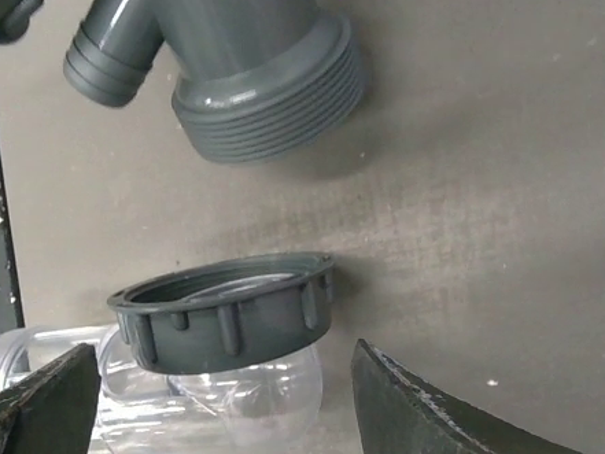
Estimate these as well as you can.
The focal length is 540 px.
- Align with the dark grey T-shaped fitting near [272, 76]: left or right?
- Right
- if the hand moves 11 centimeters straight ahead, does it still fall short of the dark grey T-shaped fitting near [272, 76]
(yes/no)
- No
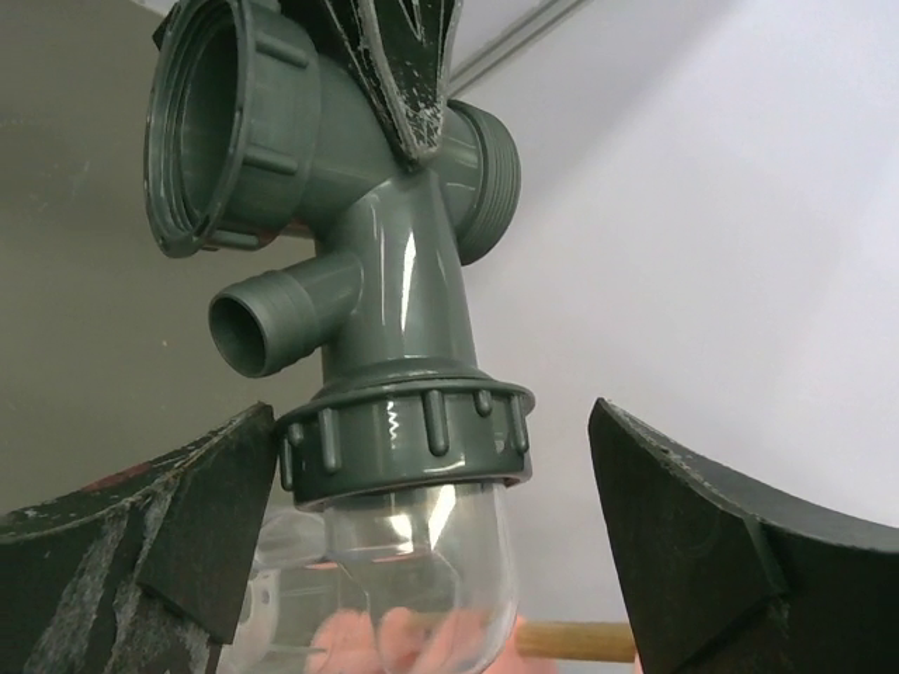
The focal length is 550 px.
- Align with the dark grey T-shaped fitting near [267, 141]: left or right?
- Left
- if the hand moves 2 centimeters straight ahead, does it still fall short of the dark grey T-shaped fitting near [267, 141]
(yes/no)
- Yes
